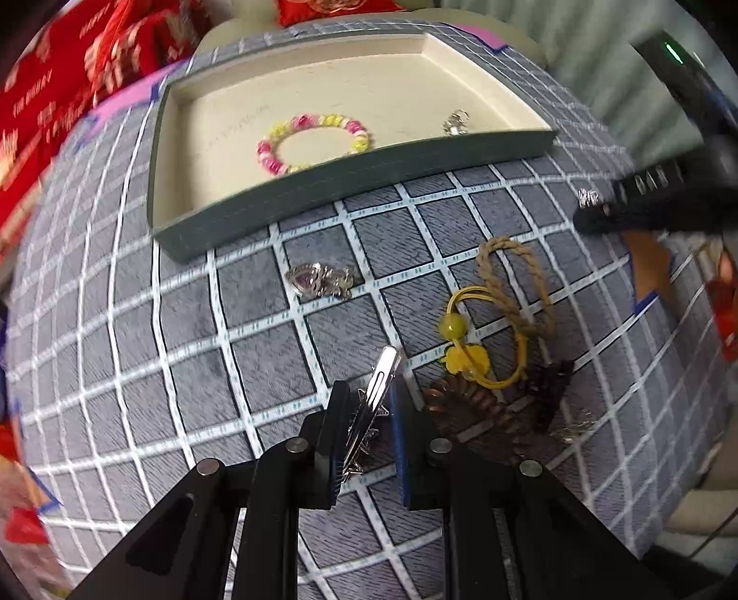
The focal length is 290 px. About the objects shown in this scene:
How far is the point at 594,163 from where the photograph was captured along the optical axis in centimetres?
21.5

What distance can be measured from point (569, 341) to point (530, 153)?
0.495ft

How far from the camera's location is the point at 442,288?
0.147 m

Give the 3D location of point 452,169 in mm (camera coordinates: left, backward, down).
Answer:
(-56, -178, -88)

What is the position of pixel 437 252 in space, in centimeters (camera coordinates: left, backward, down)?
(-3.7, -15.5, -2.6)

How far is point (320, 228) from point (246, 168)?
0.240 ft

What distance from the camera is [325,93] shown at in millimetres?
202

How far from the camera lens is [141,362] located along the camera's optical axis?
0.400ft

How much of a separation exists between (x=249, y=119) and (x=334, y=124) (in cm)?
7.2

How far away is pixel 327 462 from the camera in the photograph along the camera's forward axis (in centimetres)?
6.8

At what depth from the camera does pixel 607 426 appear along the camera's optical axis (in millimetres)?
125

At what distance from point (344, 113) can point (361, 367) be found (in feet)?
0.603

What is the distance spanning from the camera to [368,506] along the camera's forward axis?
109 mm

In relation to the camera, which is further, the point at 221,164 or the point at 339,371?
the point at 221,164

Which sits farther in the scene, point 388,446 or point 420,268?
point 420,268

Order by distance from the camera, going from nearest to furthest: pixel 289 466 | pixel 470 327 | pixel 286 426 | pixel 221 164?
pixel 289 466, pixel 286 426, pixel 470 327, pixel 221 164

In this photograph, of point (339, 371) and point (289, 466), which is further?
point (339, 371)

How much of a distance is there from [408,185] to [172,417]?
0.616 ft

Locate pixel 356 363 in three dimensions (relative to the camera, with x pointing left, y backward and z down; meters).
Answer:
(0.006, -0.131, 0.029)

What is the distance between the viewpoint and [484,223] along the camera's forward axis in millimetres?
166

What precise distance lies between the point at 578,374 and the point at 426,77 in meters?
0.289

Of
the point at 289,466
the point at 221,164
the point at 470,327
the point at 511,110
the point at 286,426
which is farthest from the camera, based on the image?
the point at 511,110

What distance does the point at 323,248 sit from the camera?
0.150 m
